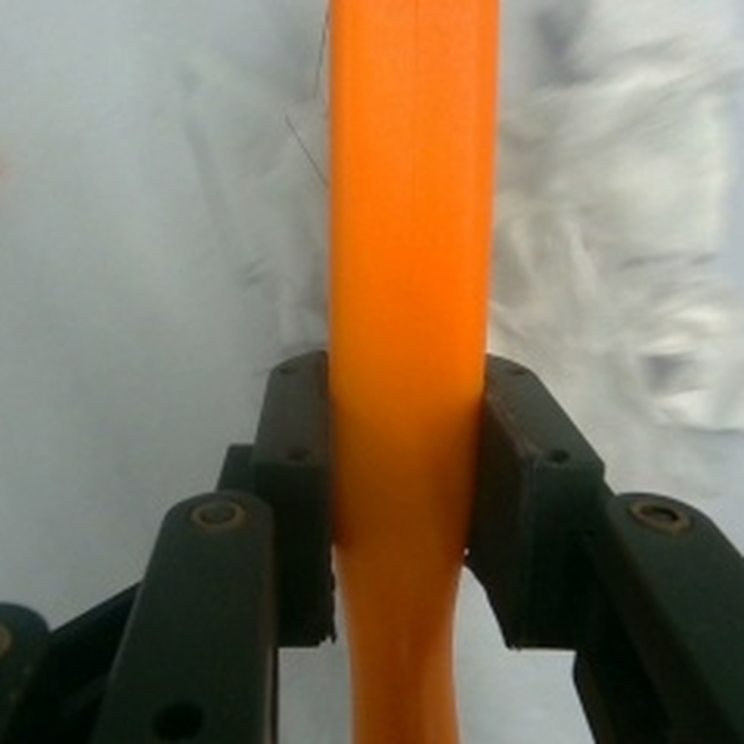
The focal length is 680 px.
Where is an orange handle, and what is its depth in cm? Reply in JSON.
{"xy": [413, 88], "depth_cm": 8.2}
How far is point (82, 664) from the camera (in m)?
0.065
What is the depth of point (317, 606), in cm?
8.0
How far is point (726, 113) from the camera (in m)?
0.179
